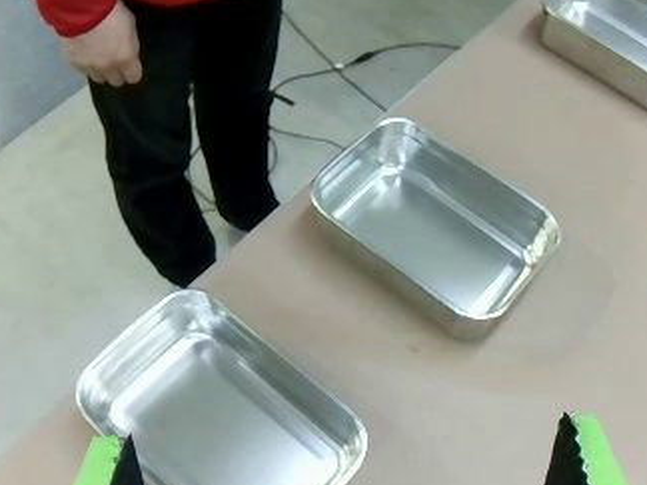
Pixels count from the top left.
measured depth of the spot at (34, 128) ... 1.84m
depth reading for the spot at (282, 62) ... 1.99m
point-to-point distance the spot at (510, 410)–the spot at (34, 128) ... 1.66m
farther from camera (the spot at (510, 410) vs the spot at (134, 278)) ... The spot at (134, 278)
the spot at (616, 334) observed depth ... 0.57m
measured depth of the spot at (386, 28) ... 2.08m
Euclidean the spot at (616, 334)–the spot at (106, 426) ... 0.41m
the spot at (106, 426) camera depth ... 0.49m
